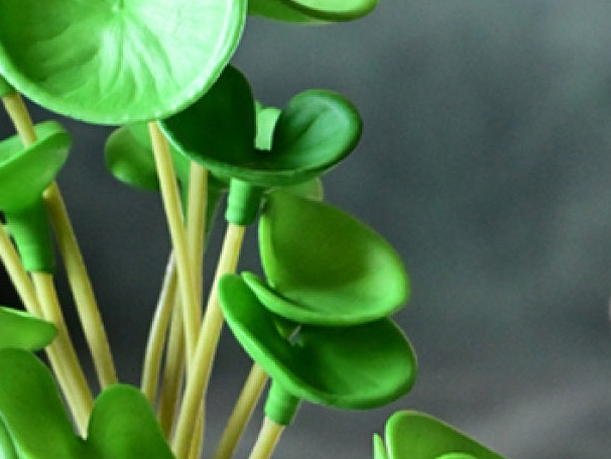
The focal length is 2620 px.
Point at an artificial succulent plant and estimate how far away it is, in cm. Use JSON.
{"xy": [38, 363], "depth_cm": 42.5}
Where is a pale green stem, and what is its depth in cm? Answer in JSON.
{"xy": [69, 256], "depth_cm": 47.6}
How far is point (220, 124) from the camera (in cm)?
42.9
